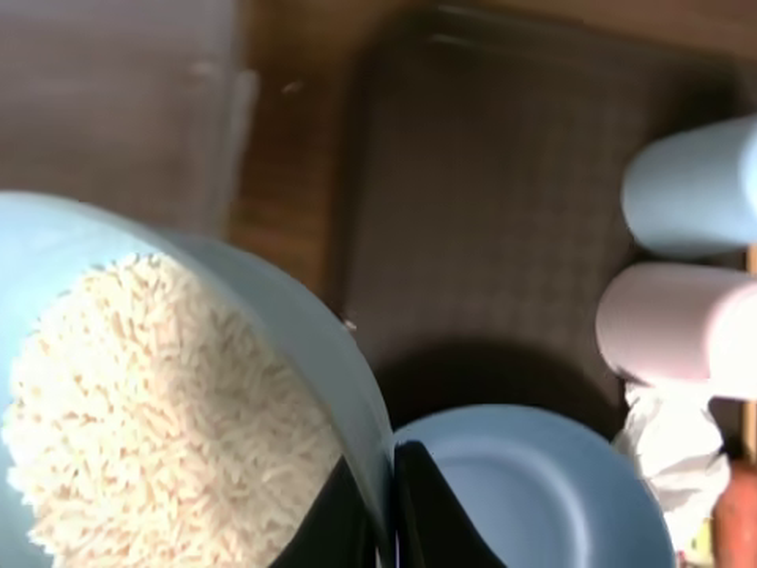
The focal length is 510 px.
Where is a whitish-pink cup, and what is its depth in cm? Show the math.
Location: (705, 330)
Opposite edges: (697, 389), (718, 268)
Span in pixels = √((718 - 697)² + (389 - 268)²) = 123 px
Physical span ≈ 6.0 cm
Depth = focal length × physical span / span in pixels = 510 × 6.0 / 123 = 24.9 cm
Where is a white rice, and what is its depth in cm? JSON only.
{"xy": [169, 439], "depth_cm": 11.9}
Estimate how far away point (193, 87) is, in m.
0.281
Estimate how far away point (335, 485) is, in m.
0.074
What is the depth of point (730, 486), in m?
0.294
